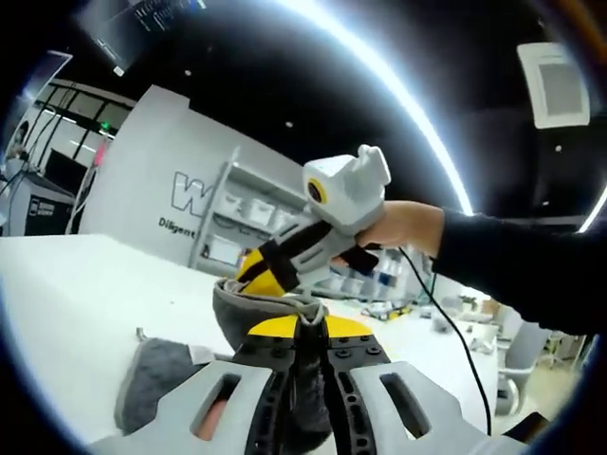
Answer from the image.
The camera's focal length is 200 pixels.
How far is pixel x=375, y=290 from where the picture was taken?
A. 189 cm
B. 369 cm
B
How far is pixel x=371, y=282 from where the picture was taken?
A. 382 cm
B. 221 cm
A
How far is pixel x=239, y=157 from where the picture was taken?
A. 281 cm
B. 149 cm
A
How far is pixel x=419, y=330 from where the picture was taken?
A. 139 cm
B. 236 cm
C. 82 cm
C
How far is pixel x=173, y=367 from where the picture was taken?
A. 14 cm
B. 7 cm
A
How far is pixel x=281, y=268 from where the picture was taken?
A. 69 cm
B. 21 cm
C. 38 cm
B
